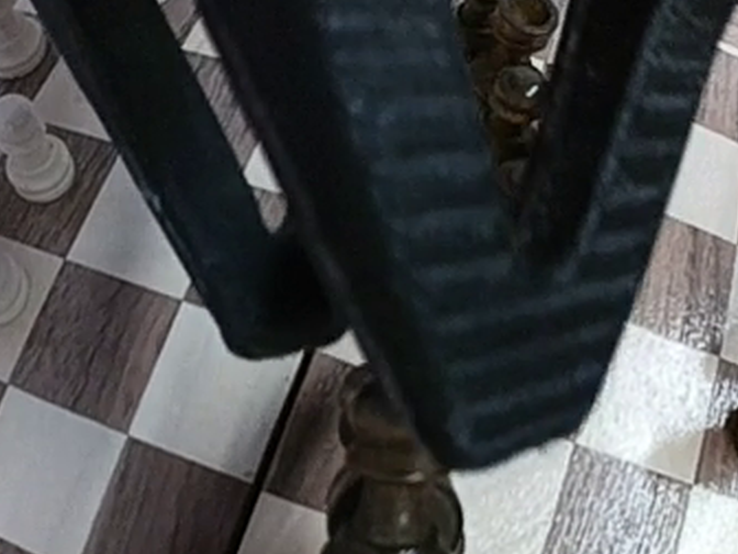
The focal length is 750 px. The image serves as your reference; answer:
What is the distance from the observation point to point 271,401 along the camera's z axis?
0.150 meters

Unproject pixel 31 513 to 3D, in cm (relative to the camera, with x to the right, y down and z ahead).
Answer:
(-6.9, 4.8, 13.9)

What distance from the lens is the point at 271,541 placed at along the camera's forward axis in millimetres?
140

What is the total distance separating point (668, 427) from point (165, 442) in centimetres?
10.7

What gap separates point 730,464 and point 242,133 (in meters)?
0.135

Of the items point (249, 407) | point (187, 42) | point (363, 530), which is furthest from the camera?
point (187, 42)

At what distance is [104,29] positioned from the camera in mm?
75

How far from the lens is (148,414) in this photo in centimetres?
14.8

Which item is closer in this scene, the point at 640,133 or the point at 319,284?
the point at 640,133

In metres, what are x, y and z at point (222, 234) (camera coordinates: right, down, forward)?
(-0.017, -0.005, 0.085)

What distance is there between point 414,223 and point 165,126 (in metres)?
0.046

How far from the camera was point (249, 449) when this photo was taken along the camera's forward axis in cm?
14.7

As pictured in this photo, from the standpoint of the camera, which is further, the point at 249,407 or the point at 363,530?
the point at 249,407

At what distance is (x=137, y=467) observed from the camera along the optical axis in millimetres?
144

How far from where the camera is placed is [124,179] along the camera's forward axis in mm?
167

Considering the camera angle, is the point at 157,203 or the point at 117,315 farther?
the point at 117,315

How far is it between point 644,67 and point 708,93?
0.160 meters

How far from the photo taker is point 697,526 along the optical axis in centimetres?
14.7

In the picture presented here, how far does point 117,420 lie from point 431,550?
9.0 centimetres

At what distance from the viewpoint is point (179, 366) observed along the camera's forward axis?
0.152 metres

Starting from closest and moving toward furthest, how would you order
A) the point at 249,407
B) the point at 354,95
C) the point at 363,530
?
the point at 354,95, the point at 363,530, the point at 249,407

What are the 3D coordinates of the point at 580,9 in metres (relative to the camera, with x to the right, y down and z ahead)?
(0.016, -0.021, 0.055)

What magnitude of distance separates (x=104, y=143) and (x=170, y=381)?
61 millimetres
